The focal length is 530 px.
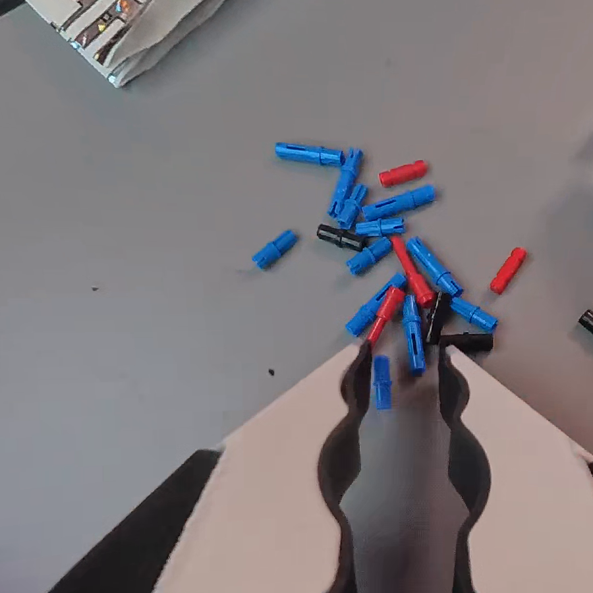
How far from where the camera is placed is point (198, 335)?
7.29 inches

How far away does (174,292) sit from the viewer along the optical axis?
19.5 centimetres

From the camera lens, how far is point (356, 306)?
17.2cm

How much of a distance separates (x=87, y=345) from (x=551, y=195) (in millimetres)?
160

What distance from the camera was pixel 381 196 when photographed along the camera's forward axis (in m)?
0.18

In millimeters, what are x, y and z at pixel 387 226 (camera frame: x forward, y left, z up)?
(173, -30, 21)

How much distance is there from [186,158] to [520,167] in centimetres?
11.7

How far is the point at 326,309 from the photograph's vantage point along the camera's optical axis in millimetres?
175

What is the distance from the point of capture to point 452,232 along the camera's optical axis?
172mm

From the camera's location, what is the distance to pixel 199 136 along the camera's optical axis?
0.22 metres

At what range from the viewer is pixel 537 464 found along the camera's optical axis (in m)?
0.08

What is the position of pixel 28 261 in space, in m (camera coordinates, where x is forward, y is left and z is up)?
(0.217, 0.090, 0.009)

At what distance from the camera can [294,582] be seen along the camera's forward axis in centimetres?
6.7

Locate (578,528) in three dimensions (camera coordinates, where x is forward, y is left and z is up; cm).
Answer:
(6.8, -4.2, -3.4)
